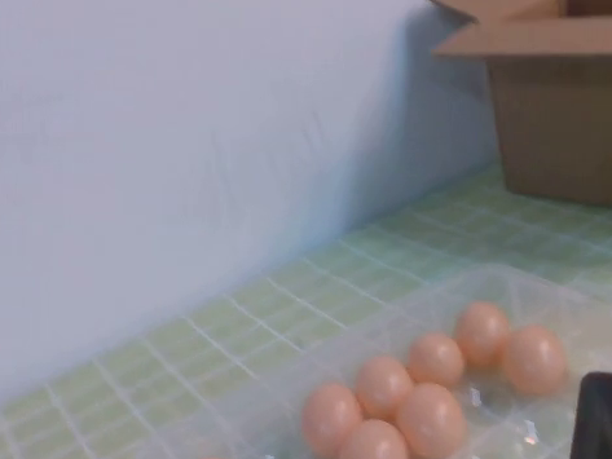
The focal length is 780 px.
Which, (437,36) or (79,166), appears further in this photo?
(437,36)

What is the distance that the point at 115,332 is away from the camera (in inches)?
28.74

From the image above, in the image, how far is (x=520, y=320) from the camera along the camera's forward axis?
0.613 m

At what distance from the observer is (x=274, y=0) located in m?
0.739

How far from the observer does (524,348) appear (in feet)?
1.738

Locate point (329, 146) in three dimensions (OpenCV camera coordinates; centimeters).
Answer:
(2.4, -8.6, 81.6)

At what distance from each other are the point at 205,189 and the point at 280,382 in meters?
0.260

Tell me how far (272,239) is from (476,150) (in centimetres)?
29.6

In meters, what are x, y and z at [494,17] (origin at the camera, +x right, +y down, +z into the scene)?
(0.185, -0.208, 0.776)

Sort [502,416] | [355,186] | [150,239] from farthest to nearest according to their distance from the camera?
[355,186]
[150,239]
[502,416]

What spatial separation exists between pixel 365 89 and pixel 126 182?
272 mm

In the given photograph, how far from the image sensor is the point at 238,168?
2.489 feet

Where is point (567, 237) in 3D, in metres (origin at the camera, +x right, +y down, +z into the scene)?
(0.243, 0.007, 0.725)

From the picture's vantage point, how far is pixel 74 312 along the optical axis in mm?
702

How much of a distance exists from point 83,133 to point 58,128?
0.020m

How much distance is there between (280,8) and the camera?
2.442ft

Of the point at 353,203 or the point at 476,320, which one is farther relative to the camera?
the point at 353,203

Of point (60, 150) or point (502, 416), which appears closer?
point (502, 416)

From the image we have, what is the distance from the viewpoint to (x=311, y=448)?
523 mm

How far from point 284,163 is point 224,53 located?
0.125 m

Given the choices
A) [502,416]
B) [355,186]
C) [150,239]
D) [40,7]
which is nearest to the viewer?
[502,416]

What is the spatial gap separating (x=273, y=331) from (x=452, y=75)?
0.376 metres

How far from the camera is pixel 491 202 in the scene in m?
0.842
